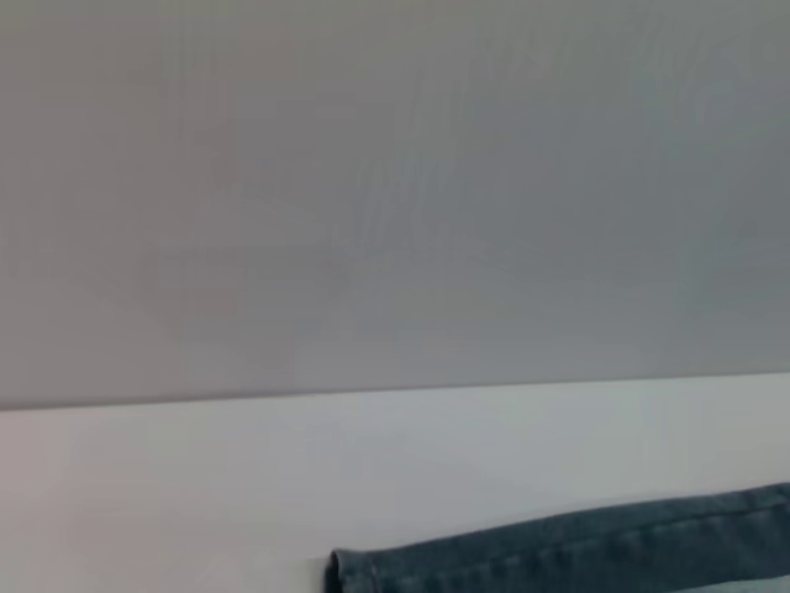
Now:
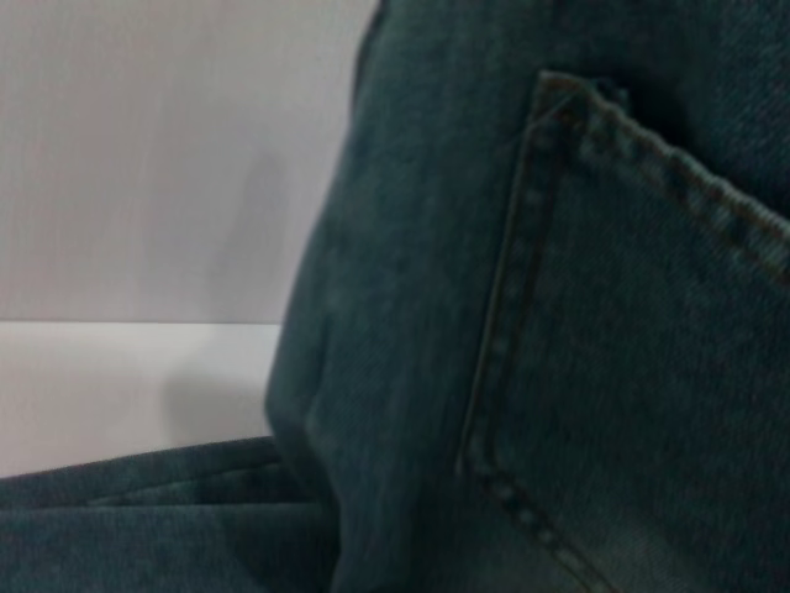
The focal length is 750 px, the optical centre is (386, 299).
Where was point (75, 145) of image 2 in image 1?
[530, 274]
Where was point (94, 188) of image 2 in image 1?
[536, 299]
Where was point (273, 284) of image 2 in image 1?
[650, 349]
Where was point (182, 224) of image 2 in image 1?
[590, 315]
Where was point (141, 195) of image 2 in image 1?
[566, 300]
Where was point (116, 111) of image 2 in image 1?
[562, 252]
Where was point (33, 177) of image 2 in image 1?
[499, 296]
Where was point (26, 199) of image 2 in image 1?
[491, 310]
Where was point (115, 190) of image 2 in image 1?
[549, 299]
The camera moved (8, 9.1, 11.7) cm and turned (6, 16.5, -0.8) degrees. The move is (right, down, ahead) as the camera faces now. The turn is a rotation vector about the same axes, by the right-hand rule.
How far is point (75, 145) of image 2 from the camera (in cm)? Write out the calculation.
In image 1: (530, 274)
Lens distortion: small
Without the rotation = (530, 274) rotated by (-6, -16.5, 0.8) degrees = (312, 353)
Disparity in x = 312 − 75 = 237 px
Pixels from centre = 312 − 386 = -74 px
Depth = (focal length × move right − pixels from centre × move ahead) ÷ disparity = (750 × 8 − (-74) × 11.7) ÷ 237 = (6000 − (-865.8)) ÷ 237 = 6865.8 ÷ 237 = 29.0 cm
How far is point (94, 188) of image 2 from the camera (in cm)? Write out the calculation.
In image 1: (536, 299)
Lens distortion: small
Without the rotation = (536, 299) rotated by (-6, -16.5, 0.8) degrees = (317, 378)
Disparity in x = 317 − 94 = 223 px
Pixels from centre = 317 − 386 = -69 px
Depth = (focal length × move right − pixels from centre × move ahead) ÷ disparity = (750 × 8 − (-69) × 11.7) ÷ 223 = (6000 − (-807.3)) ÷ 223 = 6807.3 ÷ 223 = 30.5 cm
